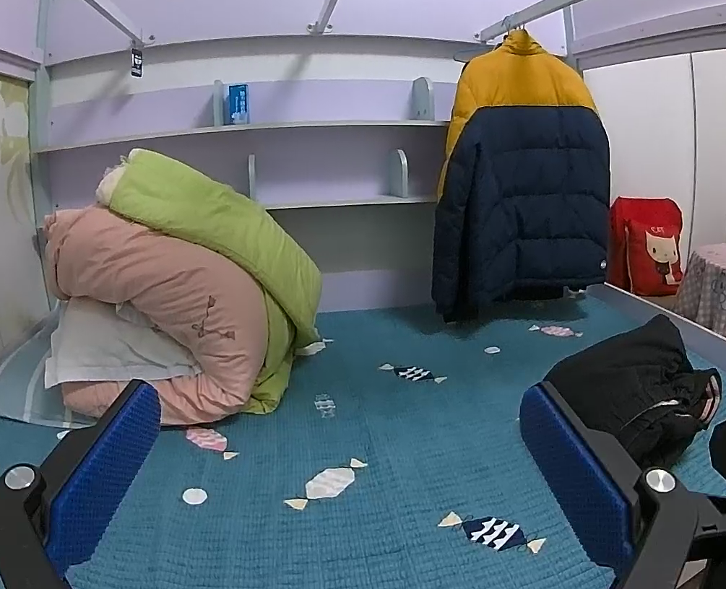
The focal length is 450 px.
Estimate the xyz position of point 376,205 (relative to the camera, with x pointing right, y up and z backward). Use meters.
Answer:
(0.077, 0.487, -2.419)

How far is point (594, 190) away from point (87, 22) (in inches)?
113.41

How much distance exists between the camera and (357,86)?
2230mm

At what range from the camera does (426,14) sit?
213.1 cm

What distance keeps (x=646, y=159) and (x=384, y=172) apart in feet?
6.613

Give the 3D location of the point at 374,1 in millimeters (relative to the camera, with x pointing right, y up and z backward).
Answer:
(80, 1592, -2061)

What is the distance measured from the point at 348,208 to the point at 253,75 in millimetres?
896

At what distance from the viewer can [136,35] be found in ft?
5.770

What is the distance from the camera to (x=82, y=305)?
141.7 centimetres

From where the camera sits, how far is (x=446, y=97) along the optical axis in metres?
2.289

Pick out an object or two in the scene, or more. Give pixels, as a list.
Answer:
- bed (269,553)

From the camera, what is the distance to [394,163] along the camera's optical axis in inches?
92.88

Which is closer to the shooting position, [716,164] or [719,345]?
[719,345]

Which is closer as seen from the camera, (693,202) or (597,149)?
(597,149)

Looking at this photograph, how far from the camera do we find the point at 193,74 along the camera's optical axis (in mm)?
2039

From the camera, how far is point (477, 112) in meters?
1.924

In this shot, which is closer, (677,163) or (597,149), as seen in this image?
(597,149)

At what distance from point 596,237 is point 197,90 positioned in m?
2.220
